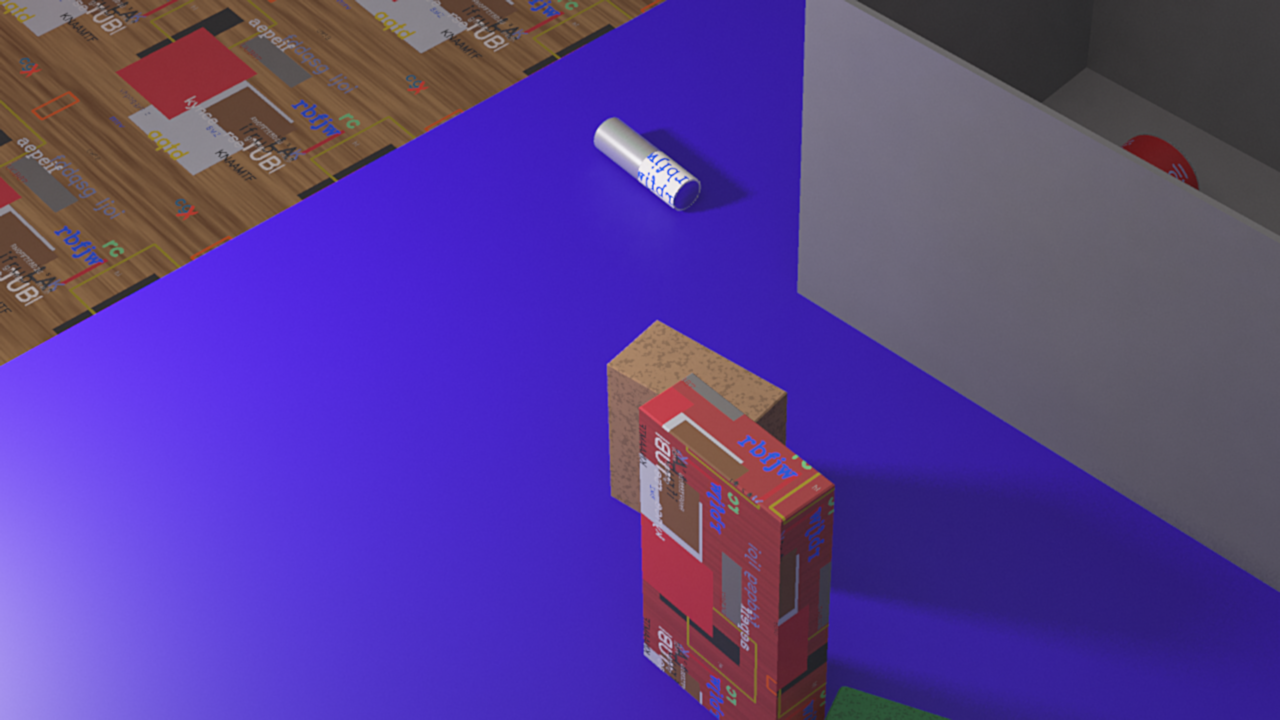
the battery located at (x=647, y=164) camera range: 1.8 m
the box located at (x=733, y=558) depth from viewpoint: 1.4 m
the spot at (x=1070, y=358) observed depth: 1.6 m
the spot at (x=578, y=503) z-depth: 1.6 m
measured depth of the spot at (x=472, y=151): 1.8 m
